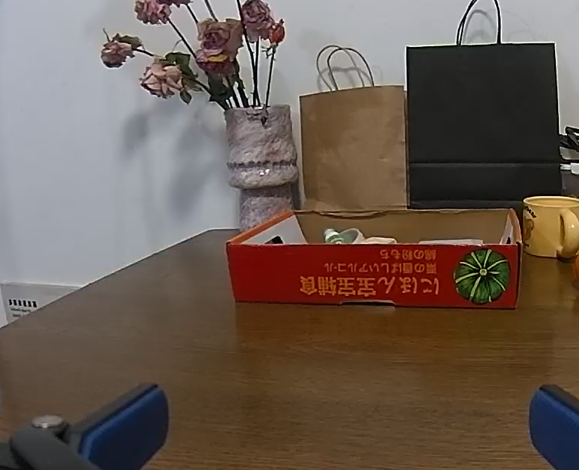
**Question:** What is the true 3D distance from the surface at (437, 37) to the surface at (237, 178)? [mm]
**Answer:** Roughly 455 mm in a straight line.

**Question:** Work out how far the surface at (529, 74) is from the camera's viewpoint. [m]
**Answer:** Somewhere near 0.813 m.

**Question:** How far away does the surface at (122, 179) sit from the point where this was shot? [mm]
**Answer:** Close to 1271 mm.

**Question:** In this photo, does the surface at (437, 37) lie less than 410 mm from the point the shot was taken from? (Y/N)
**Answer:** N

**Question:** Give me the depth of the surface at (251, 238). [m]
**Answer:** The camera is 0.703 m from the surface at (251, 238).

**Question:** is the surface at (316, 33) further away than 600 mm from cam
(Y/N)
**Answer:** Y

